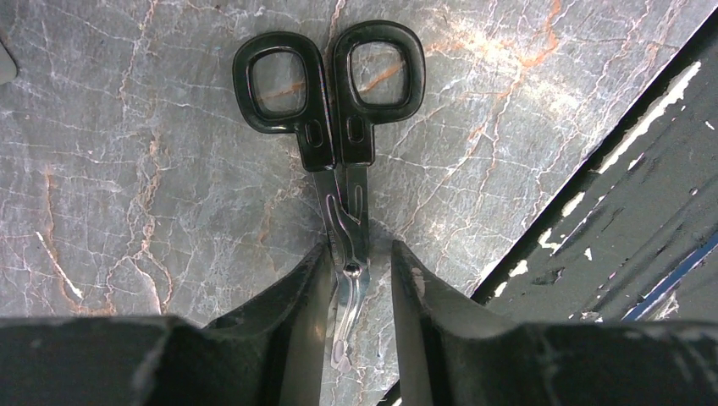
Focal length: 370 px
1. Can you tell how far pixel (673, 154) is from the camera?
approx. 13.7 centimeters
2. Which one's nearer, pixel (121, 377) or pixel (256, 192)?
pixel (121, 377)
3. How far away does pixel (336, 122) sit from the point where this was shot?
approx. 13.1 centimeters
